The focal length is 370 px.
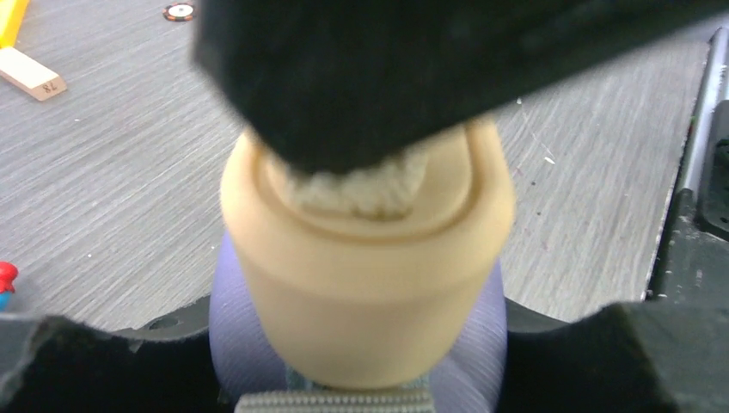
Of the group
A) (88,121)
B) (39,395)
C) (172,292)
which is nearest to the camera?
(39,395)

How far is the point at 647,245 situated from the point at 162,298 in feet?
1.11

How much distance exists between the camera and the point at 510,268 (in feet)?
0.83

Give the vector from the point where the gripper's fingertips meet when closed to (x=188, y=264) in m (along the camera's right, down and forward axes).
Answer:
(-0.110, 0.018, 0.090)

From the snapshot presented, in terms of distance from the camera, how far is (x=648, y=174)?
0.32 metres

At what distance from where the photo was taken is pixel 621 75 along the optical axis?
0.42m

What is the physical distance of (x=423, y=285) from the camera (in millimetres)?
54

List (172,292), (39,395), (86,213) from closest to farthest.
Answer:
(39,395) → (172,292) → (86,213)

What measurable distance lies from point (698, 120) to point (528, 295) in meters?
0.30

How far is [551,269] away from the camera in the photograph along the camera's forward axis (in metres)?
0.26

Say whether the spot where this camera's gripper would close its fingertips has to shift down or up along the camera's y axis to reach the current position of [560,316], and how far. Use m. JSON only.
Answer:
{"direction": "down", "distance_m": 0.051}

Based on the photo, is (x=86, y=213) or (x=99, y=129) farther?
(x=99, y=129)

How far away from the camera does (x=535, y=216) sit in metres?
0.28

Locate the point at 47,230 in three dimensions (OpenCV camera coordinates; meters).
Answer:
(-0.213, 0.015, 0.247)

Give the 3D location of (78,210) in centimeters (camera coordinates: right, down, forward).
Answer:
(-20.0, 0.2, 25.8)

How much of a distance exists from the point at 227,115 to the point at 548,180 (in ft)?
0.93

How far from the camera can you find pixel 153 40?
39.3 centimetres

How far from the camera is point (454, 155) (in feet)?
0.21

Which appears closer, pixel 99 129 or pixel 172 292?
pixel 172 292

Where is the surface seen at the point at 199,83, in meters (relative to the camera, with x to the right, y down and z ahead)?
(-0.157, -0.118, 0.353)

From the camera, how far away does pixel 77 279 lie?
227 millimetres

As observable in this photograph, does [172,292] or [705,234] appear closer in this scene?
[172,292]

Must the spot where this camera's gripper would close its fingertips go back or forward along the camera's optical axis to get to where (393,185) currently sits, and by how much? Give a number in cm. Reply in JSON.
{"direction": "back", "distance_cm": 9.2}

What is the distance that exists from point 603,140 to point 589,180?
0.204 feet

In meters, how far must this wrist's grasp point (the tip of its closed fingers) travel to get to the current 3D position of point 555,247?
0.18

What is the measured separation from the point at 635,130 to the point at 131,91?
0.48 m

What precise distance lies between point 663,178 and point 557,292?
0.17 m
